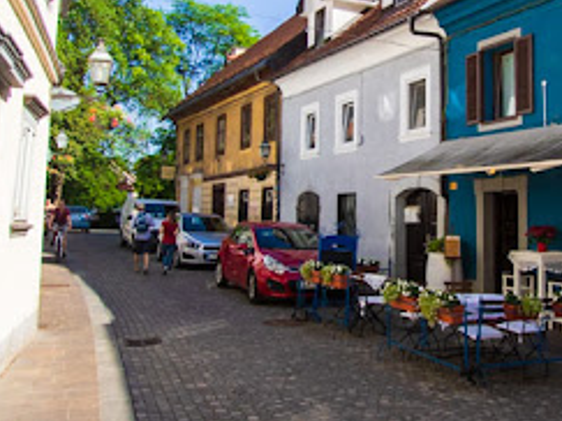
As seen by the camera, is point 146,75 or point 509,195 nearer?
point 509,195

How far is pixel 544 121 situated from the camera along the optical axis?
10701 millimetres

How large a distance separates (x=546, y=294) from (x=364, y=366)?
3.43 meters

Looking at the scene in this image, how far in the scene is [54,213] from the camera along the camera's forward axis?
23064 mm

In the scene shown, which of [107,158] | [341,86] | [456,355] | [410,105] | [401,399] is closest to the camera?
[401,399]

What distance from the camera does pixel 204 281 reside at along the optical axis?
694 inches

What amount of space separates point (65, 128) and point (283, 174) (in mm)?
11231

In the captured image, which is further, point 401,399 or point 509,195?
point 509,195

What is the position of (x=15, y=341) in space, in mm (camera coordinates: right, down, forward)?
(-2837, 1387, 8706)

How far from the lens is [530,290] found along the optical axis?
10.3 m

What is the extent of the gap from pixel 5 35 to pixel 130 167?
35.7 m

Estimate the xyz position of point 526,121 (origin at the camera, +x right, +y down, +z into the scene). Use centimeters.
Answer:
(402, -145, 1111)

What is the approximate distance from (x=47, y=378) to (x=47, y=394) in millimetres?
674

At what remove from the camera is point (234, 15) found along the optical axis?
43.1 m

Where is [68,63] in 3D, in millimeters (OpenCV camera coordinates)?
(-8596, -6229, 31125)

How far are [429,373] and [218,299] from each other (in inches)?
274

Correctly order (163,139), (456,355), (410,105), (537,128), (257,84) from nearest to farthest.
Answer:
(456,355), (537,128), (410,105), (257,84), (163,139)

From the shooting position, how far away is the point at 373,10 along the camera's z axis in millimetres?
18685

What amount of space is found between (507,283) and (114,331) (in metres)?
6.13

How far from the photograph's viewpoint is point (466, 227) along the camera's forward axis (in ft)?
41.9

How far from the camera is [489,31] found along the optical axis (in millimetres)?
12097

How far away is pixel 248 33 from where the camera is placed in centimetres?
4310

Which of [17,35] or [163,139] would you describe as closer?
[17,35]
